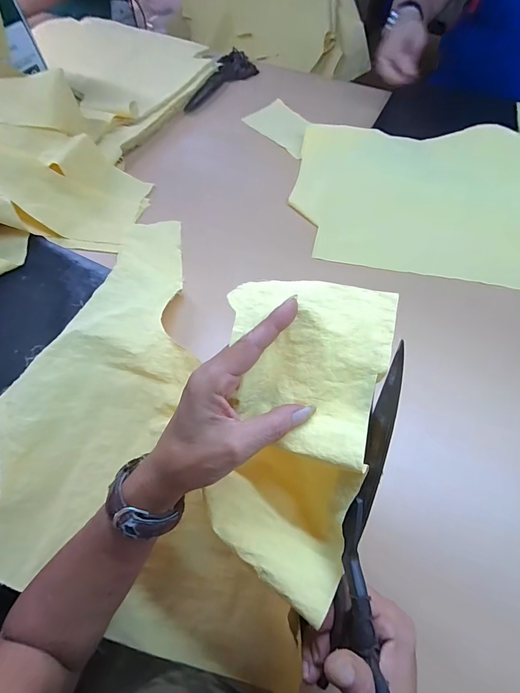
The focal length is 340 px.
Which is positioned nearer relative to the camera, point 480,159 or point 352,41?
point 480,159

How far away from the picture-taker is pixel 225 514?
240 mm

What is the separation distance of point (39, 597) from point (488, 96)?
99.3cm

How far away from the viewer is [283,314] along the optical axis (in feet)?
0.685

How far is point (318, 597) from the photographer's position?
8.63 inches

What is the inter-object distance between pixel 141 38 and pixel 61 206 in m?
0.503

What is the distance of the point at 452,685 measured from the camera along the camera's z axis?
0.383 m

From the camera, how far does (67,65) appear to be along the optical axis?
0.709 m

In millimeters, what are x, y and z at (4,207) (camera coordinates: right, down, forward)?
(-337, -183, 452)

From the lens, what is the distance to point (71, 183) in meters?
0.512

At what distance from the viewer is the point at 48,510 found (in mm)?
346

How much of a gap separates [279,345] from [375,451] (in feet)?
0.296

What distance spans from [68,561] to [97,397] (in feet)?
0.620

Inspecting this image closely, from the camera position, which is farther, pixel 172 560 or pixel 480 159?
pixel 480 159

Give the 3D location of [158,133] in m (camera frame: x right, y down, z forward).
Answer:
(-0.188, -0.394, 0.634)

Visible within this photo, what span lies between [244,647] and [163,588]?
87mm

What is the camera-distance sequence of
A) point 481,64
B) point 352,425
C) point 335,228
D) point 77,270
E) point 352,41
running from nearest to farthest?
point 352,425, point 77,270, point 335,228, point 481,64, point 352,41

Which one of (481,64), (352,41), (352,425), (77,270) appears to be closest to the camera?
(352,425)

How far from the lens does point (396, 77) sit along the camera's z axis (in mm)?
562

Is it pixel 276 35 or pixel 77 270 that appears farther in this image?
pixel 276 35

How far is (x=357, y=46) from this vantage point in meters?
0.925

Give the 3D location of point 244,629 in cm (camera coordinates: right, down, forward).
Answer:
(-1.4, 24.8, 30.1)

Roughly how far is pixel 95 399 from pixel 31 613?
0.204 meters
